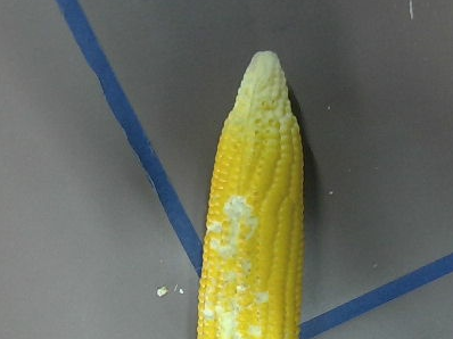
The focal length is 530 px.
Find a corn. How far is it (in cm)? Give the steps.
Location: (248, 308)
Edge pixels: (205, 238), (302, 244)
Span in the image = sqrt((302 - 205)^2 + (244 - 238)^2) = 97 px
Physical span: about 4.6 cm
Distance from the camera = focal length * physical span / span in the image = 530 * 4.6 / 97 = 25.1 cm
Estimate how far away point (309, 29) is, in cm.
26.8
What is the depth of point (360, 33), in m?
0.269
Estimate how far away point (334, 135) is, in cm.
27.7
